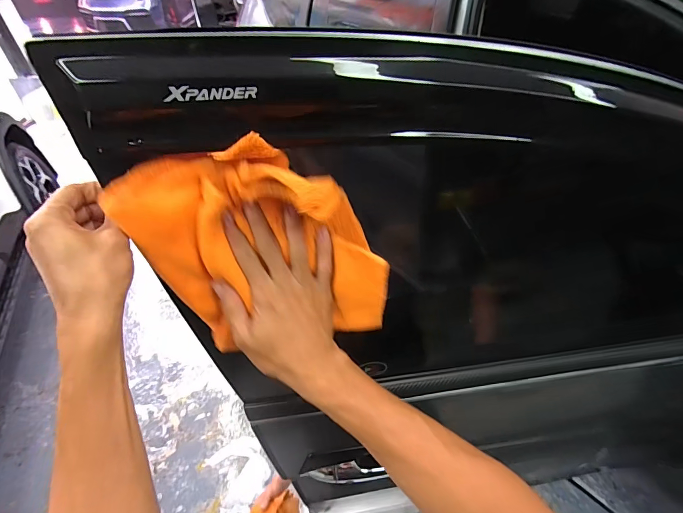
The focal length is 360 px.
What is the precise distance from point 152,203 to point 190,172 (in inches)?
1.66

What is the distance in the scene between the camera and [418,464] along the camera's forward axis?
1.066ft

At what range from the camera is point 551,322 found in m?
2.315

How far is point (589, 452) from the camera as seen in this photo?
1588mm

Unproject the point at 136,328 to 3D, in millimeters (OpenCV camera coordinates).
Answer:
(-1225, 430, 2146)

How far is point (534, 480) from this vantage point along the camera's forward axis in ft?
4.861

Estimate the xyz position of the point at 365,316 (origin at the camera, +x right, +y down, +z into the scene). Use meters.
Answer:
(0.026, 0.066, 0.393)

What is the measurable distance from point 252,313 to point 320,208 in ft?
0.435

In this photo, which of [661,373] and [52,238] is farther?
[661,373]

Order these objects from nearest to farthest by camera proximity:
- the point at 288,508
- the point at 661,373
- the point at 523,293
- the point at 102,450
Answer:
1. the point at 102,450
2. the point at 288,508
3. the point at 661,373
4. the point at 523,293

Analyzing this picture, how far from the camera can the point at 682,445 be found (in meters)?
1.233

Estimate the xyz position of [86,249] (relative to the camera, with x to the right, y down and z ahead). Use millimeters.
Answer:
(-204, -6, 288)

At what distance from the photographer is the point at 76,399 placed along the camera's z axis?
0.256 meters

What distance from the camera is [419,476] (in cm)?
32.3

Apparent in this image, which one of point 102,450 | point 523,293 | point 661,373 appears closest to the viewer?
point 102,450

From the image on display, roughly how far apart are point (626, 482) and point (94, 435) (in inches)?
77.14

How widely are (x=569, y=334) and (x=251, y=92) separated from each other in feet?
8.190

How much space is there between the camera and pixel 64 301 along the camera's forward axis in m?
0.273

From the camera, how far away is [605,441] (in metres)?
1.515

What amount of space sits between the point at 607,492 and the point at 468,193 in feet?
5.923

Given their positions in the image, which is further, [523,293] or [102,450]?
[523,293]

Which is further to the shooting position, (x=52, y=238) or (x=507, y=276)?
(x=507, y=276)

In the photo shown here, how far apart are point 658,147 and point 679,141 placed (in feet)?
0.353
